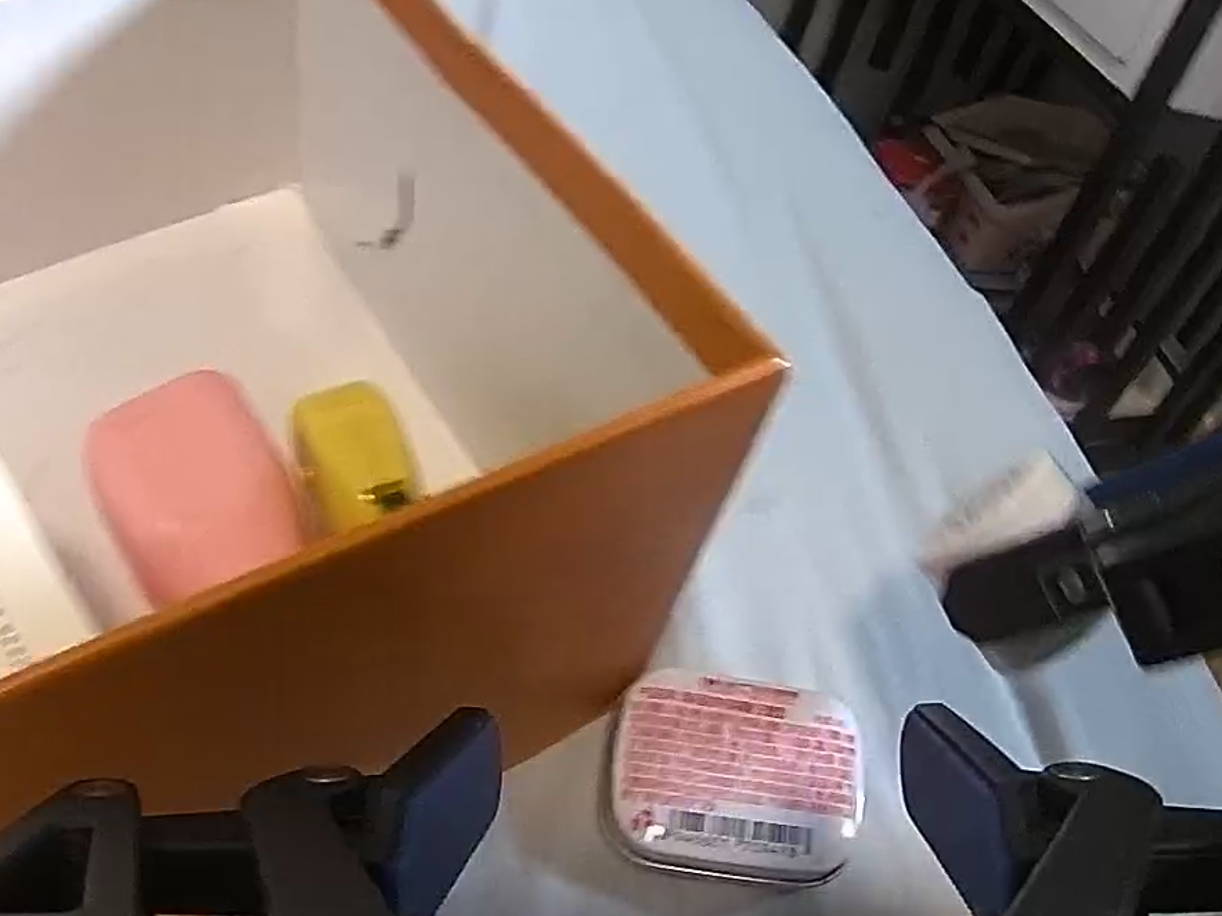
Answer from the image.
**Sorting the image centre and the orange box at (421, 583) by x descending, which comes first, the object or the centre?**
The centre.

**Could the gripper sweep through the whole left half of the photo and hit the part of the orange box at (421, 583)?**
Yes.

